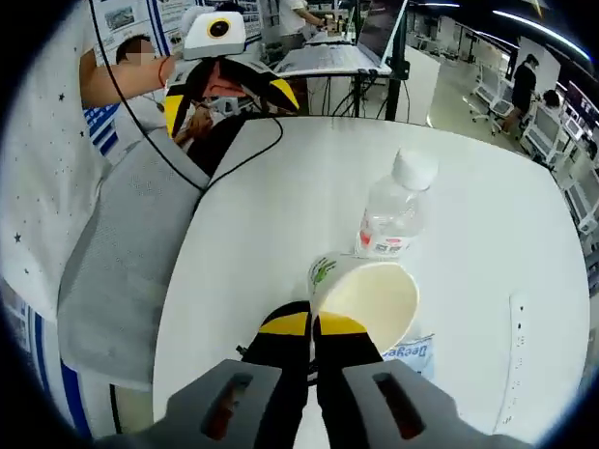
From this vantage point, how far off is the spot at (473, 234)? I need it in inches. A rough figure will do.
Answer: 10 inches.
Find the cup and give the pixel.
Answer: (369, 298)
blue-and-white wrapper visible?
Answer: Yes.
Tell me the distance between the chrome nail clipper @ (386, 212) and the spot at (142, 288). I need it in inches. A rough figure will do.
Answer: I can't answer that: there isn't a chrome nail clipper in the photo.
